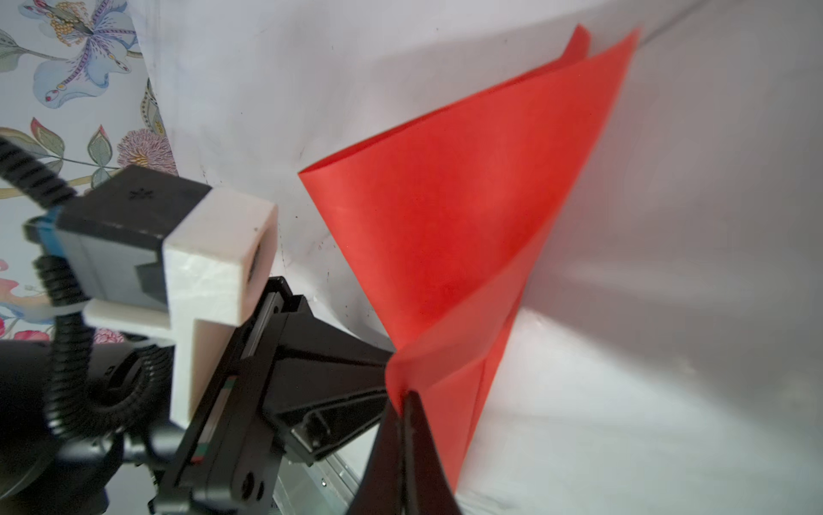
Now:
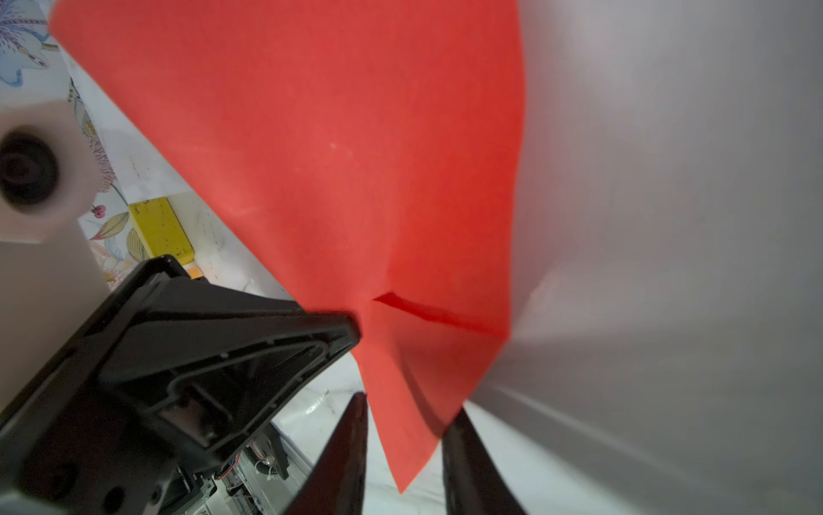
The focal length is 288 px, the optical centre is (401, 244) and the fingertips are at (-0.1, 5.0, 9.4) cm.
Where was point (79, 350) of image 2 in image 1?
[240, 372]
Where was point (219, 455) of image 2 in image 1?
[317, 457]
